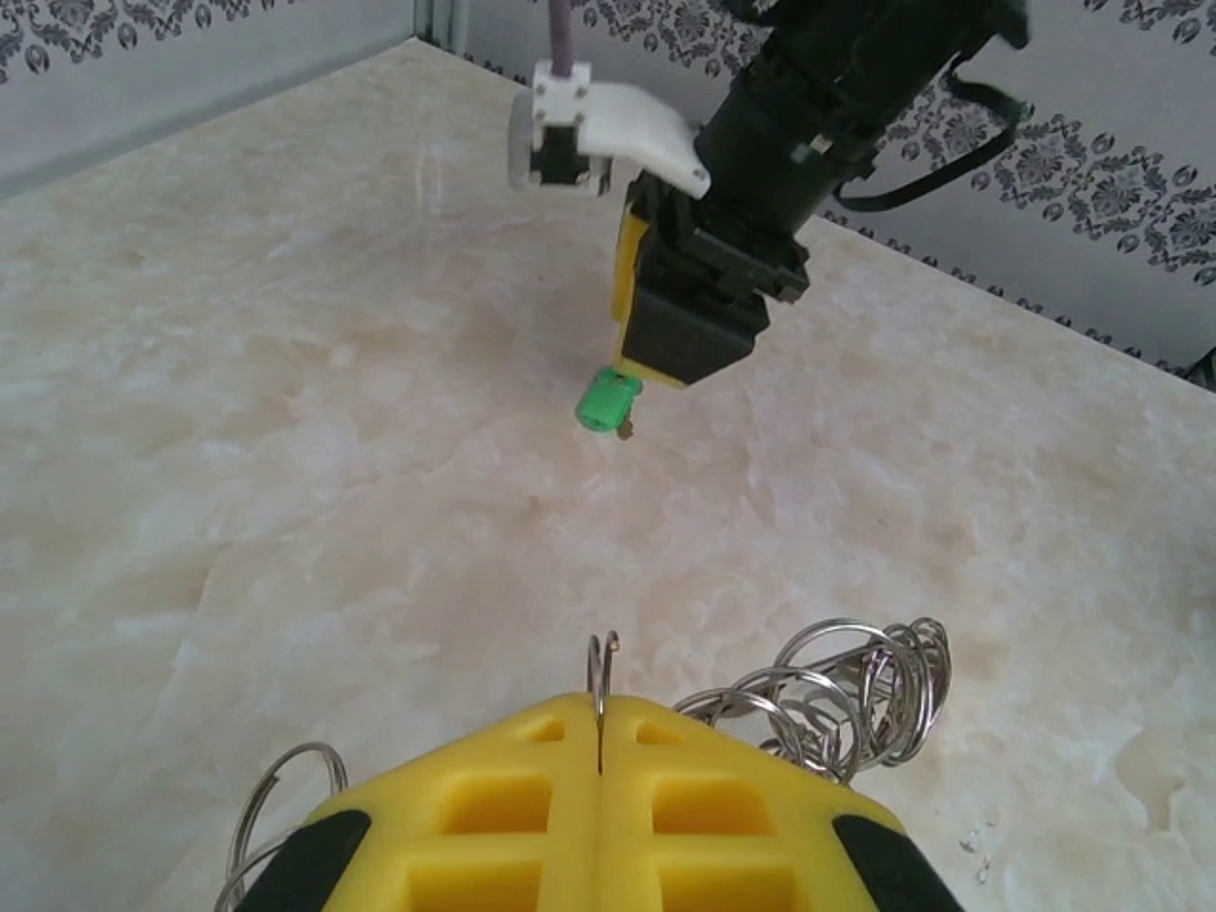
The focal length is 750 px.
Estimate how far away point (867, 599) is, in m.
0.345
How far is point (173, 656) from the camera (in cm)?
26.5
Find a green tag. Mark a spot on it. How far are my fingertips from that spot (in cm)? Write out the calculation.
Where the fingertips would meet: at (601, 735), depth ≈ 9.4 cm
Green tag: at (605, 403), depth ≈ 38.8 cm
Ahead = object depth - fingertip depth = 38.8 - 9.4 = 29.4 cm
Right of the fingertips ≈ 0.4 cm
Down from the fingertips ≈ -6.4 cm
Total distance = √(ahead² + right² + down²) = √(29.4² + 0.4² + (-6.4)²) = 30.1 cm
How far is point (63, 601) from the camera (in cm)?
26.9
